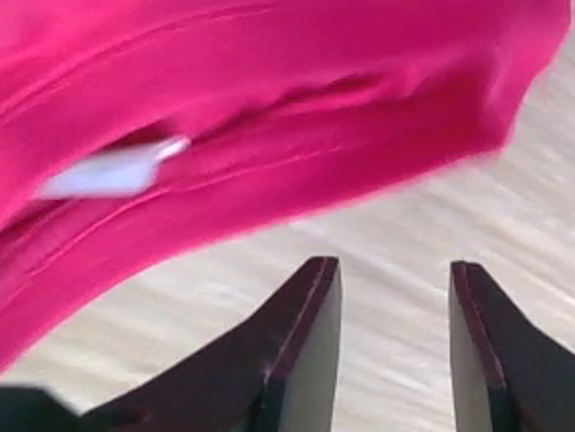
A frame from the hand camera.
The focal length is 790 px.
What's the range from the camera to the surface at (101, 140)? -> 19.0 cm
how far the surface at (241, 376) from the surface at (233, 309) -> 16.8 cm
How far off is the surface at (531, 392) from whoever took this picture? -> 8.0 cm
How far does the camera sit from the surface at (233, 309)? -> 25.7 cm
